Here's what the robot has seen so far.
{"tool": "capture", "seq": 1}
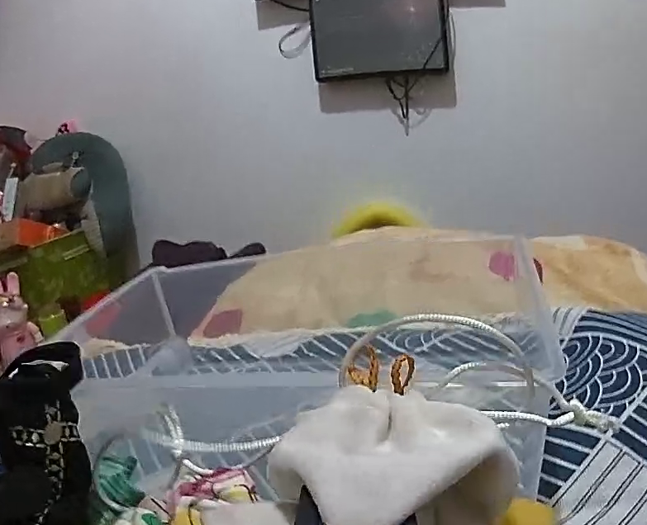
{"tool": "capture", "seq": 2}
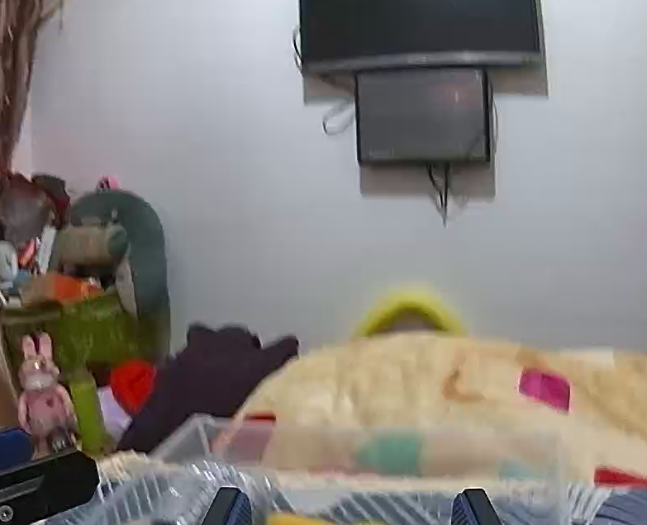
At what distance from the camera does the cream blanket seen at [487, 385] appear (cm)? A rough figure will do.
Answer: ~73 centimetres.
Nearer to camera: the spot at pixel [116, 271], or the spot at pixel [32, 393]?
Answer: The spot at pixel [32, 393].
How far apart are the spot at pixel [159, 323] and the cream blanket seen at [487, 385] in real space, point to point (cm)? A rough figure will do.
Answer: ~147 centimetres.
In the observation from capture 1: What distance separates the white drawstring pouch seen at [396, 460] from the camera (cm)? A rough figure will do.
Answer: ~11 centimetres.
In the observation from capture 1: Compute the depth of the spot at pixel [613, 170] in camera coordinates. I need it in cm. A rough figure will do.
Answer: ~141 centimetres.
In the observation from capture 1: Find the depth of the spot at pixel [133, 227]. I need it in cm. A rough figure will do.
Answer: ~184 centimetres.
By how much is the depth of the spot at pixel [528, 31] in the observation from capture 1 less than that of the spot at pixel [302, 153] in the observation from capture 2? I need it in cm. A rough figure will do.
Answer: 32 centimetres.
